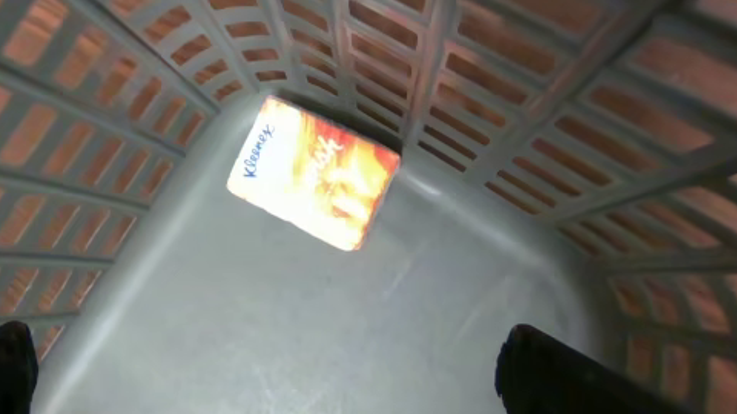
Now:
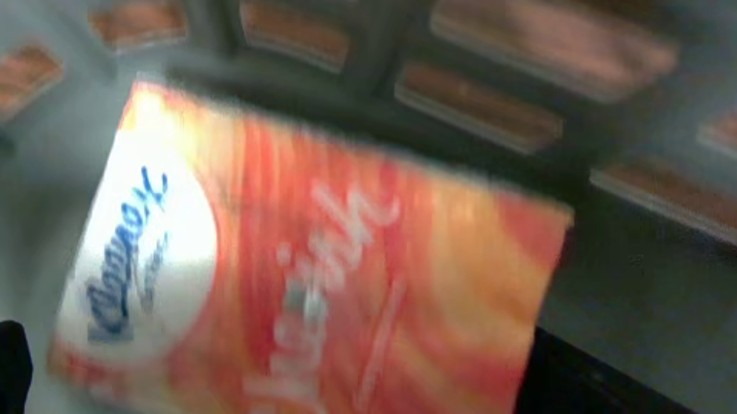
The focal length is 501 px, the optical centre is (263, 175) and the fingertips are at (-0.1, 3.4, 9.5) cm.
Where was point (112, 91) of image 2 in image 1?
[257, 96]
